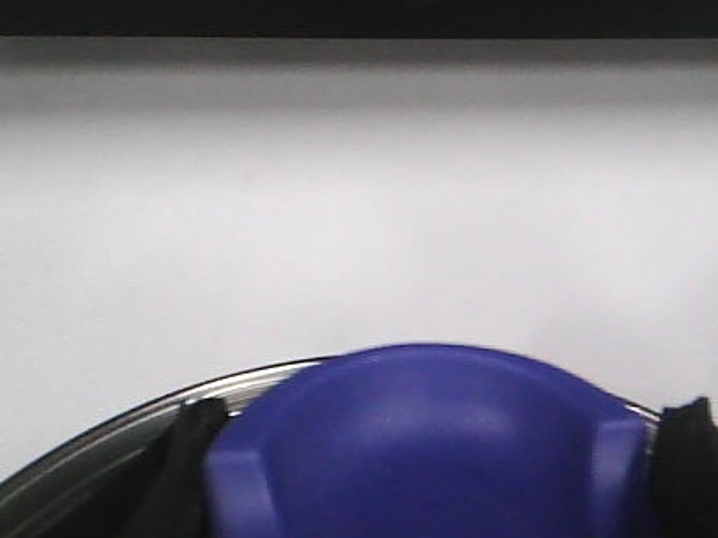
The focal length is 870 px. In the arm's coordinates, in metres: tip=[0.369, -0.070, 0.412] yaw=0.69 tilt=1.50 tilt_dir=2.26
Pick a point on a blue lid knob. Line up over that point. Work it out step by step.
Blue lid knob: at (430, 537)
Spot straight below the gripper: (447, 464)
Gap right in the picture ≈ -0.002 m
Gap up in the picture ≈ -0.010 m
Picture right, in the arm's axes = (cos(yaw), sin(yaw)) = (cos(0.69), sin(0.69)) = (0.771, 0.637)
Picture up, in the arm's axes = (-sin(yaw), cos(yaw)) = (-0.637, 0.771)
Move = gap right × picture right + gap up × picture up = -0.002 × (0.771, 0.637) + (-0.010) × (-0.637, 0.771) = (0.005, -0.009) m
Target = tip + move = (0.369, -0.070) + (0.005, -0.009) = (0.374, -0.079) m
Distance to move = √(0.005² + (-0.009)²) = 0.010 m
Lined up before the move (within 0.02 m)? 0.010 < 0.02, so yes
